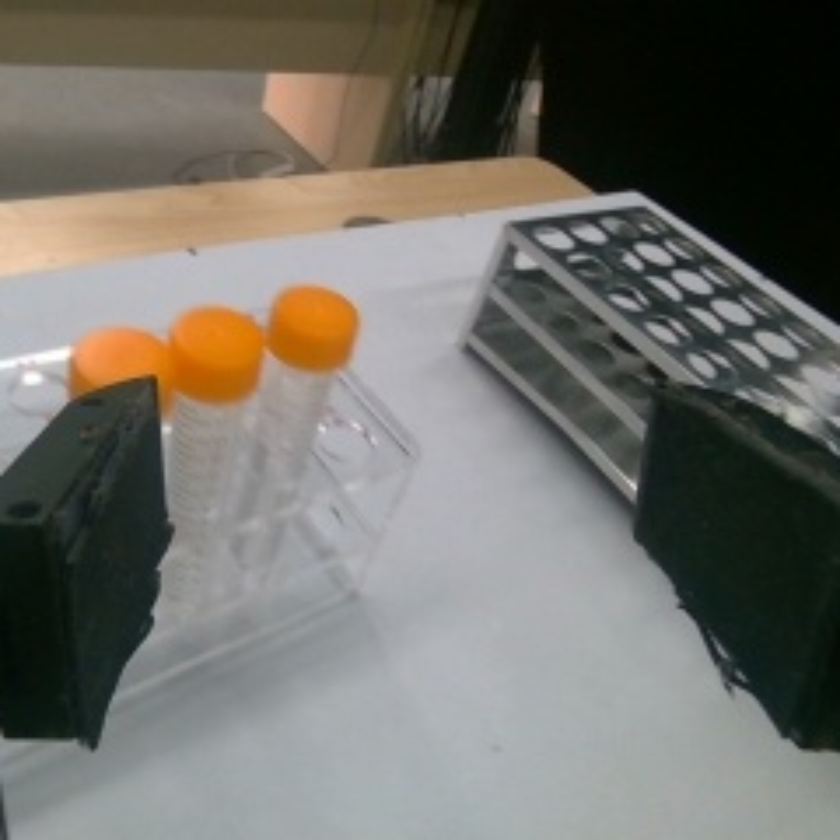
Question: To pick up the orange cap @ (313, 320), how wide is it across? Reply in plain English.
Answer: The width of the orange cap @ (313, 320) is 1.9 cm.

